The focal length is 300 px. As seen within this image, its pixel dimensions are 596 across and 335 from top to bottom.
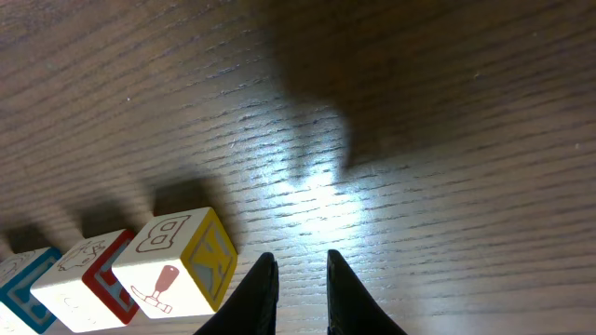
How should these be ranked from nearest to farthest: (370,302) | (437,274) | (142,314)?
(370,302)
(437,274)
(142,314)

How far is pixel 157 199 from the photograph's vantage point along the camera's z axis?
12.6 centimetres

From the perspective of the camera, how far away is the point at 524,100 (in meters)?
0.087

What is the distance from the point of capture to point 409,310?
0.137 metres

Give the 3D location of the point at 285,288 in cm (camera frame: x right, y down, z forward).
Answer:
(-0.5, 5.7, 14.1)

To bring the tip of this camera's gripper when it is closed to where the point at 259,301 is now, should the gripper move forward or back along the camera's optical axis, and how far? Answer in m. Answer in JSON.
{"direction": "back", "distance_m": 0.031}

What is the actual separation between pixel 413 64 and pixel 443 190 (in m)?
0.045

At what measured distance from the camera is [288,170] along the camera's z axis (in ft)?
0.363

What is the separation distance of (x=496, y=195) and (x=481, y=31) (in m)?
0.055

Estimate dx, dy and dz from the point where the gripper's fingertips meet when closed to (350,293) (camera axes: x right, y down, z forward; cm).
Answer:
(1.2, -0.7, -2.9)

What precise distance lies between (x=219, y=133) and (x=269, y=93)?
2.4cm

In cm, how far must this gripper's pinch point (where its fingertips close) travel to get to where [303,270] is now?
4.1

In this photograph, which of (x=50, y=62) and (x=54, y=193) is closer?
(x=50, y=62)

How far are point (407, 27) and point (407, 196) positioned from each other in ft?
0.185

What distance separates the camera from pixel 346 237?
0.122 m

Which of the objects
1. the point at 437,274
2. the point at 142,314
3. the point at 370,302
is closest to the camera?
the point at 370,302

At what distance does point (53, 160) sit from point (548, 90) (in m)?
0.178

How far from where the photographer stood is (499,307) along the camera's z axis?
5.04 inches

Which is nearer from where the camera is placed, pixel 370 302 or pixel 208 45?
pixel 370 302

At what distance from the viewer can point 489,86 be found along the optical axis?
3.43 inches

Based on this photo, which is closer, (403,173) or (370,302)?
(370,302)

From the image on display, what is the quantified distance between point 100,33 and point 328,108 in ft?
0.253

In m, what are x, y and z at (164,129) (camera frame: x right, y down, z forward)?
(-0.048, -0.013, 0.110)

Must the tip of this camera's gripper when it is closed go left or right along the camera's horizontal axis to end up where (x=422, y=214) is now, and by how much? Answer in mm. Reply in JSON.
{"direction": "right", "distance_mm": 47}

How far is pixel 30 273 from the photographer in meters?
0.141

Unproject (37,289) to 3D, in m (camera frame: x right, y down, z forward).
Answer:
(-0.102, 0.049, 0.119)

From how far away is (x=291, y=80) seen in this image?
95 millimetres
